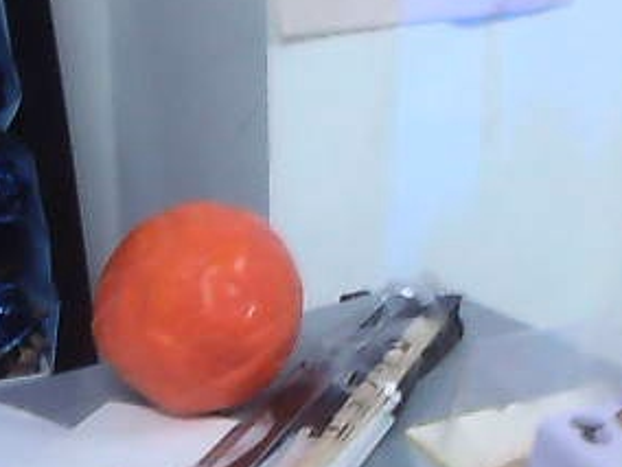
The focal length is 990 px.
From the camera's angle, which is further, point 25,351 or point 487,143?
point 487,143

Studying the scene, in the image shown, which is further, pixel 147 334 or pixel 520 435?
pixel 147 334

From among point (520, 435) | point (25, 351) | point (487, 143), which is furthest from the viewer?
point (487, 143)

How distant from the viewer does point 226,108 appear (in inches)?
24.74

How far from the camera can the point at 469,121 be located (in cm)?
71.7

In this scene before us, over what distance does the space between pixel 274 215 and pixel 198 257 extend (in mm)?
271

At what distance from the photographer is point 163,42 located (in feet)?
2.21

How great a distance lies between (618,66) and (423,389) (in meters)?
0.51

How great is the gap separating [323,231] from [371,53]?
12.0cm

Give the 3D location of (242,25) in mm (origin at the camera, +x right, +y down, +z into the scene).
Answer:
(-42, -126, 598)

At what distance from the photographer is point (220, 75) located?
62.8 cm

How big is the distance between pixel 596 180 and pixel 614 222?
5.5 cm

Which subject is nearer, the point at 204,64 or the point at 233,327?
the point at 233,327

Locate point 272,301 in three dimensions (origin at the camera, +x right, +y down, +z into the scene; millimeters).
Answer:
(-14, 24, 358)

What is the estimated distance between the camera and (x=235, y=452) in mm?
341

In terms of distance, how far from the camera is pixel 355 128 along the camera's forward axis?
0.65 m

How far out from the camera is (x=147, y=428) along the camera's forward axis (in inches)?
14.38

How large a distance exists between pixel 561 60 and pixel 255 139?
0.957 ft

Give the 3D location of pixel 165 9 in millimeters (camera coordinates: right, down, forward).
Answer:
(-98, -150, 663)

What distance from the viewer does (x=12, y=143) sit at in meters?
0.58

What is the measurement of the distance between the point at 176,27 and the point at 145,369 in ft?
1.16

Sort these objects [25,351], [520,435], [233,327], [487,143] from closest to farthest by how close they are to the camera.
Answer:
1. [520,435]
2. [233,327]
3. [25,351]
4. [487,143]

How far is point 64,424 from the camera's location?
37.0cm
